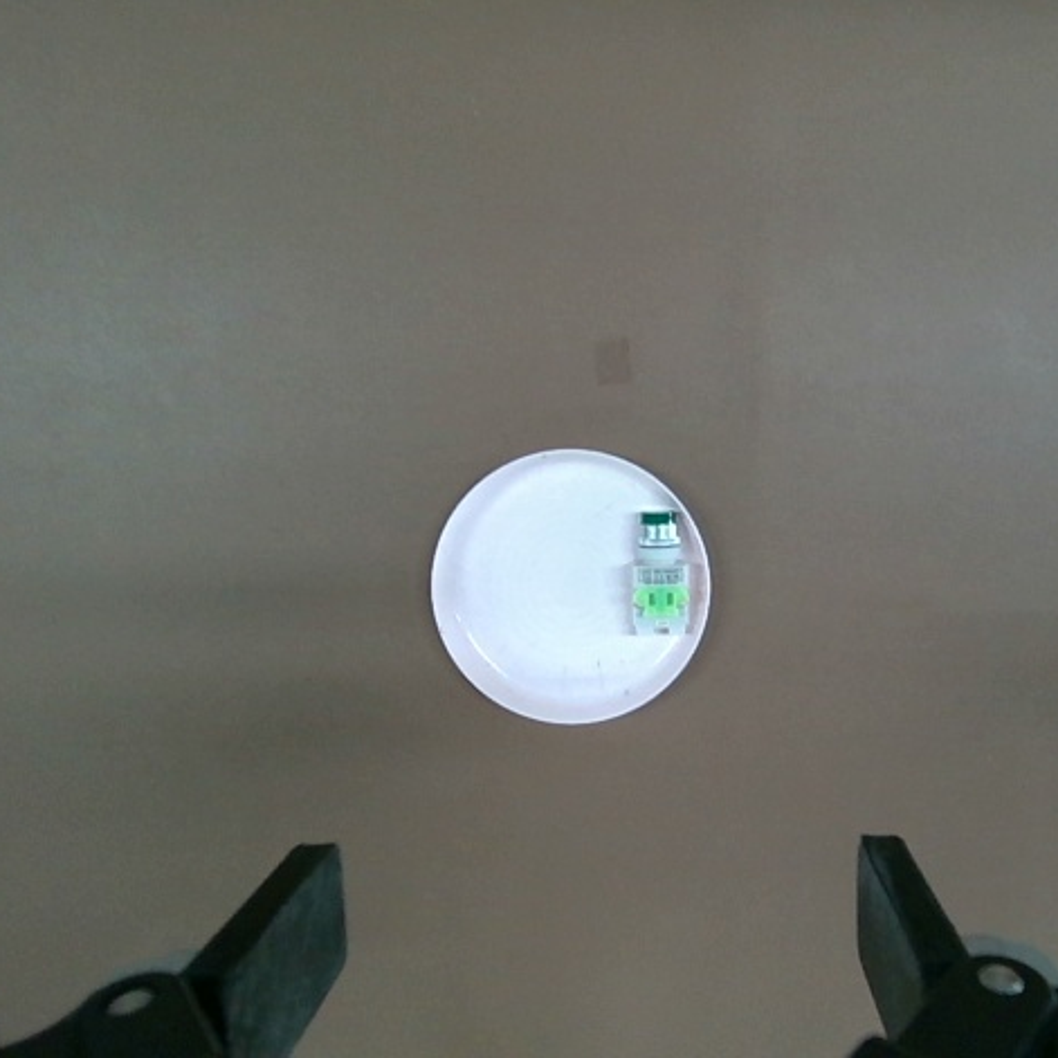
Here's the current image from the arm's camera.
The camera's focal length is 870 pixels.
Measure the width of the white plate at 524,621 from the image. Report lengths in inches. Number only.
7
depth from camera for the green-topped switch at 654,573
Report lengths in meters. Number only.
0.57
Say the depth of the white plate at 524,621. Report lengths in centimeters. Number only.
59
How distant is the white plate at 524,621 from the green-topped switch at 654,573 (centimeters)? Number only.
10
